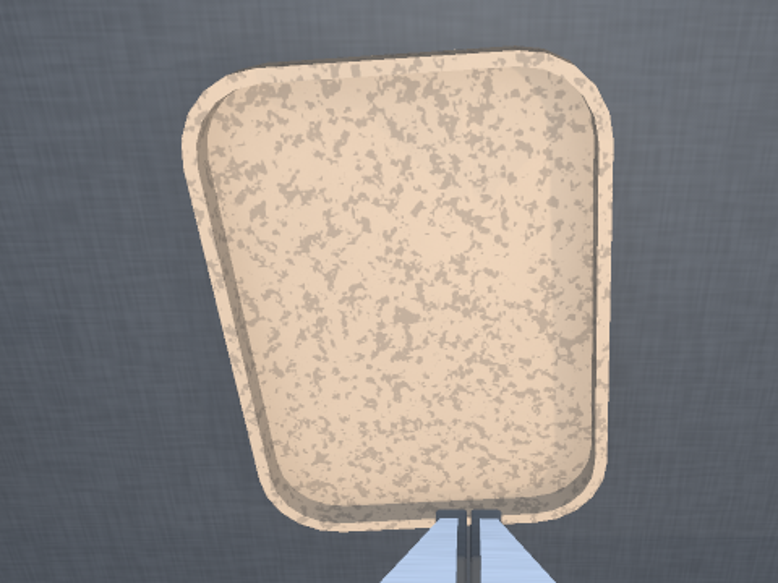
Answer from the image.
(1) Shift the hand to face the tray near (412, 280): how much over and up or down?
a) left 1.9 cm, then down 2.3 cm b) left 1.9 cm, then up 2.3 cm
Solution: b
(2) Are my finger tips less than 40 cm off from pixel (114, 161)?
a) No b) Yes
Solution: b
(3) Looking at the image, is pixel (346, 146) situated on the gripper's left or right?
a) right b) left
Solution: b
